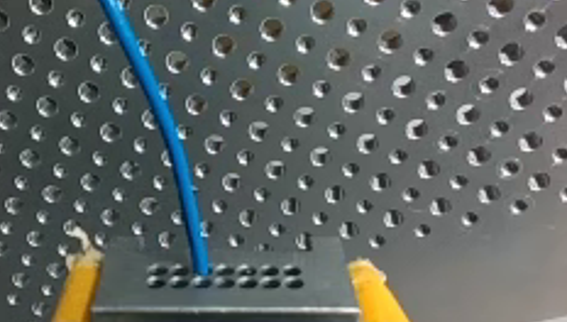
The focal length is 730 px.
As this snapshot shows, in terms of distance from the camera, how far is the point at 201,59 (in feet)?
0.944

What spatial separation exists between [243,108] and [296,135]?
25 millimetres

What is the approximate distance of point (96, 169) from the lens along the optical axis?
0.315m

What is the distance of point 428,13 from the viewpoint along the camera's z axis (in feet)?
0.912

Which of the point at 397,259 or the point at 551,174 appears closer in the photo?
the point at 551,174

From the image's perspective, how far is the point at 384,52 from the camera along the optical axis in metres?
0.286

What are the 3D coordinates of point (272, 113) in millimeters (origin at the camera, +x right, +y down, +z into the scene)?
(-5, -19, 300)

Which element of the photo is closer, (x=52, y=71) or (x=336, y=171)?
(x=52, y=71)

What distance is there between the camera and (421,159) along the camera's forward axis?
0.311 metres

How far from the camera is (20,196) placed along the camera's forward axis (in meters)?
0.323

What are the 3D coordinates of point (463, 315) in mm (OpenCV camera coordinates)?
(84, 73, 355)

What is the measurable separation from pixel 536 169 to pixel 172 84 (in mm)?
153

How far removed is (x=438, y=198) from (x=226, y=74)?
0.108 metres

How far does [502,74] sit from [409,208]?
0.069 meters

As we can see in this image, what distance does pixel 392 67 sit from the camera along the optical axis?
28.9 cm

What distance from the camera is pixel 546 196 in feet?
1.047

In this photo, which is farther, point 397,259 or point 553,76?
point 397,259

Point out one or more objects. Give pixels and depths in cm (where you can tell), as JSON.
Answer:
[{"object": "metal connector", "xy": [218, 289]}, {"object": "perforated table", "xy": [428, 45], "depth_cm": 28.5}, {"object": "blue cable", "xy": [111, 18]}]
